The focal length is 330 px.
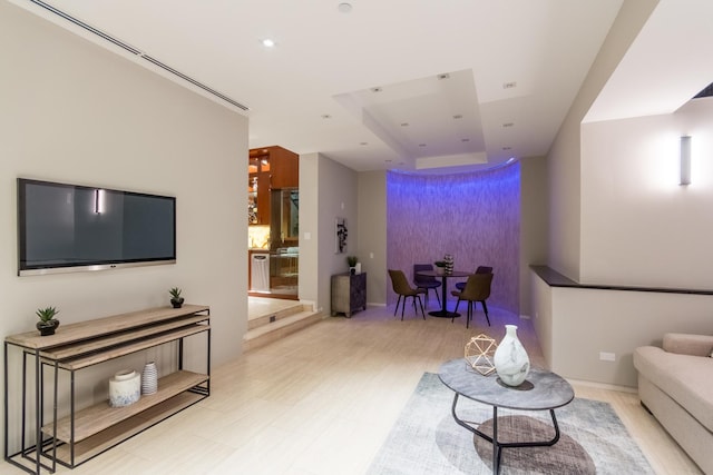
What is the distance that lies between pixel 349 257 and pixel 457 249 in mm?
2609

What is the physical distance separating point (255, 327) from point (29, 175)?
3155 mm

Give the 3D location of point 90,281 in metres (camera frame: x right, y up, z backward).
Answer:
(-2.09, -0.35, -2.61)

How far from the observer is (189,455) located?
2223mm

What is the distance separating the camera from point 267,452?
2.26 metres

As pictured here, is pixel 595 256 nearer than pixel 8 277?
No

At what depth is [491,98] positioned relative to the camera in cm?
362

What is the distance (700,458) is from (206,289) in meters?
4.16

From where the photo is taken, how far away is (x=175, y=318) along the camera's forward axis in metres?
3.02

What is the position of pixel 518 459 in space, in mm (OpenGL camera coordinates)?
(1060, -1457, -2168)

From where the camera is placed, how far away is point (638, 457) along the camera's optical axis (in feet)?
7.18

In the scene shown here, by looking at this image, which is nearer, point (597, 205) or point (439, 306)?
point (597, 205)

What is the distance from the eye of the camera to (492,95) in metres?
3.54

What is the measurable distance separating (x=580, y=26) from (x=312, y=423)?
3.63 metres

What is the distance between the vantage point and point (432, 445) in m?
2.32

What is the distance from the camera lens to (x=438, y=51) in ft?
9.10

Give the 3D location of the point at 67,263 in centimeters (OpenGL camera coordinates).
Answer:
(-212, -19, -243)

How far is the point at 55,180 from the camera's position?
240cm

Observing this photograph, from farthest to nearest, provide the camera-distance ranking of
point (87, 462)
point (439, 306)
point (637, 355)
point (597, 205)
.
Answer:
point (439, 306) → point (597, 205) → point (637, 355) → point (87, 462)

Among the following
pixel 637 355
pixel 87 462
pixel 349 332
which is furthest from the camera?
pixel 349 332

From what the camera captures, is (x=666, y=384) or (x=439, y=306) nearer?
(x=666, y=384)

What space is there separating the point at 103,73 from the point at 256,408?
304cm

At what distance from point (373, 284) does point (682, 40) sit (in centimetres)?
605
